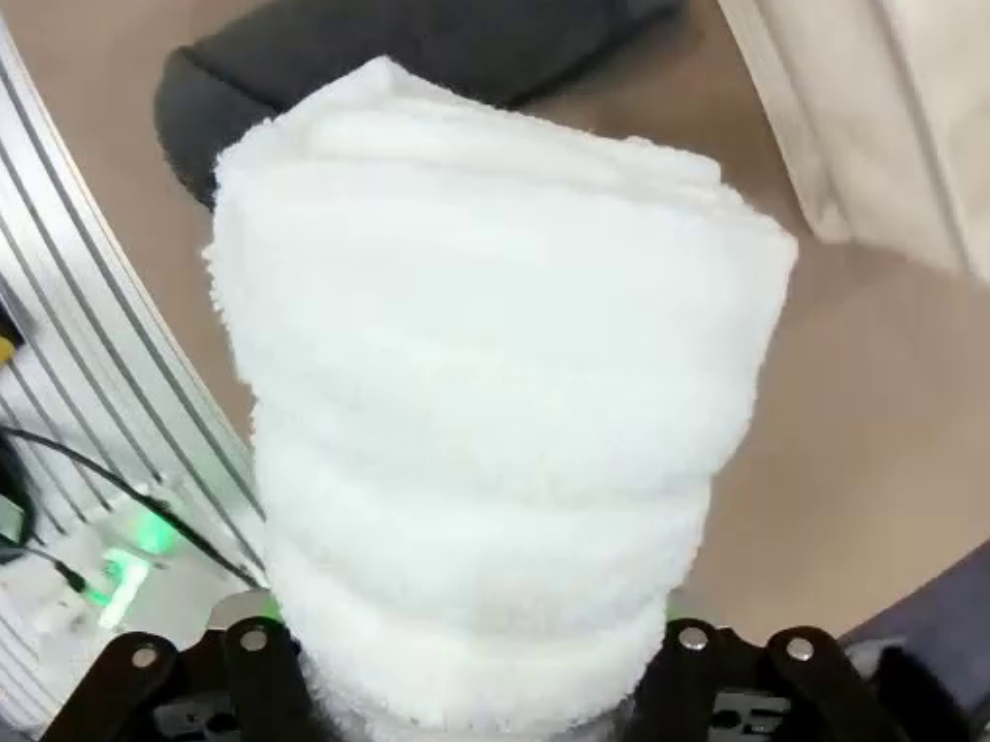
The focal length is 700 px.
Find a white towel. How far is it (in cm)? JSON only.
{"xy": [475, 400], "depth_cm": 7.4}
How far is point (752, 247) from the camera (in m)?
0.077
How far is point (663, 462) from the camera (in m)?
0.080
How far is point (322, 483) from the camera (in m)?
0.084
